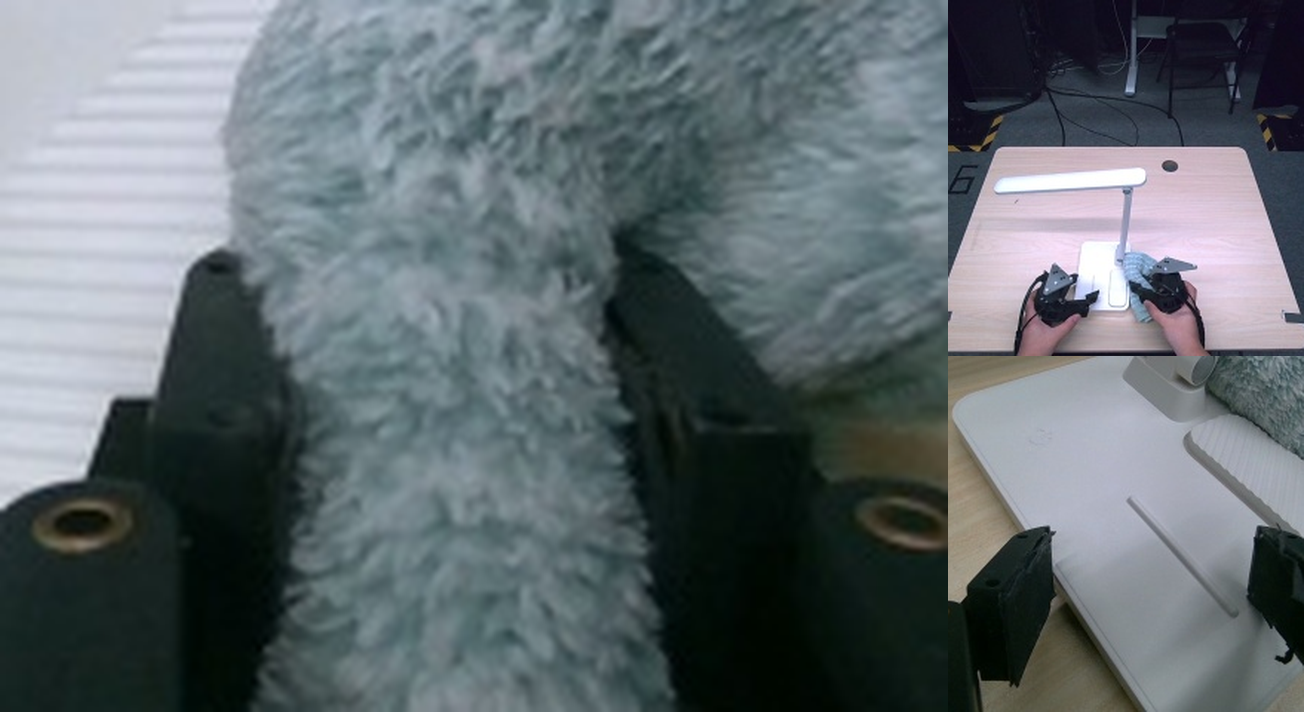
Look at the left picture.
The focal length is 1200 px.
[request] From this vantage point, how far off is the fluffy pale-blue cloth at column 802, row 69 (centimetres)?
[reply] The depth is 8.4 cm.
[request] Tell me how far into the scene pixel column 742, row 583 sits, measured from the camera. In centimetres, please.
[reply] The camera is 7.5 cm from pixel column 742, row 583.
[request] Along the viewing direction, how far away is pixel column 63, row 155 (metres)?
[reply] That's 0.150 m.
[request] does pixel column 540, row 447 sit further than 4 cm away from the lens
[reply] Yep.
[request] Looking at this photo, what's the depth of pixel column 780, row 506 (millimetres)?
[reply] 73 mm from the camera.
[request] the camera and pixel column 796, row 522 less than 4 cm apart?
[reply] Nope.
